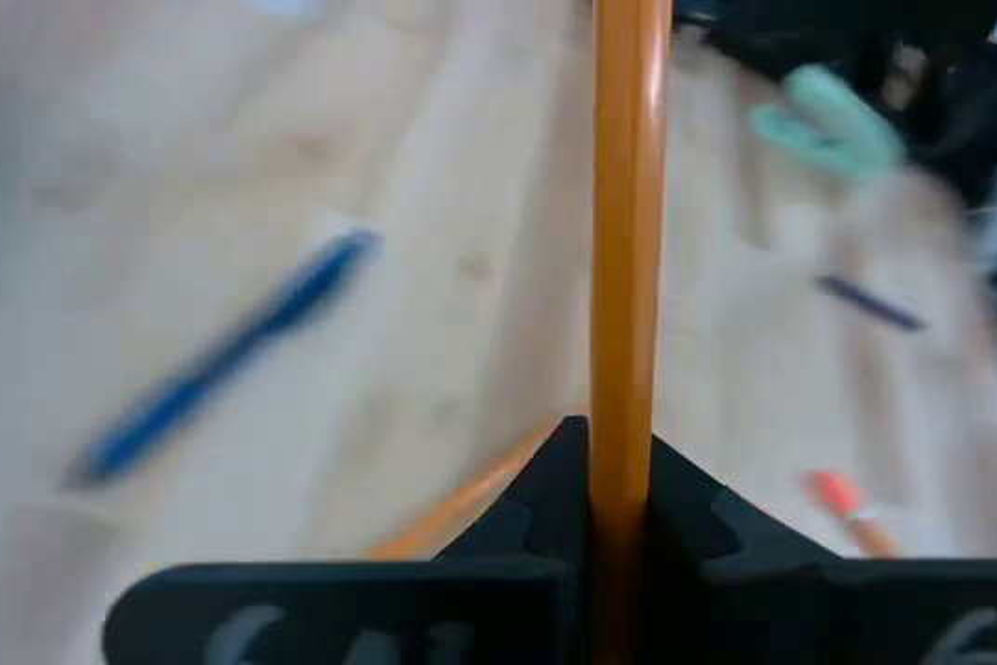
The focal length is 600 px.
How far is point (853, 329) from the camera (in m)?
0.397
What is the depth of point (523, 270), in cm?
29.5
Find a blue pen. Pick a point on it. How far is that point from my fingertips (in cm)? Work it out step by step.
Where the fingertips would meet: pixel (595, 443), depth ≈ 11.0 cm
Blue pen: pixel (137, 433), depth ≈ 18.9 cm
Forward = object depth - fingertip depth = 18.9 - 11.0 = 7.9 cm
Right of the fingertips ≈ -13.9 cm
Down from the fingertips ≈ 1.1 cm
Straight-line distance = √(forward² + right² + down²) = √(7.9² + (-13.9)² + 1.1²) = 16.0 cm
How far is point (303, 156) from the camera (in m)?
0.270
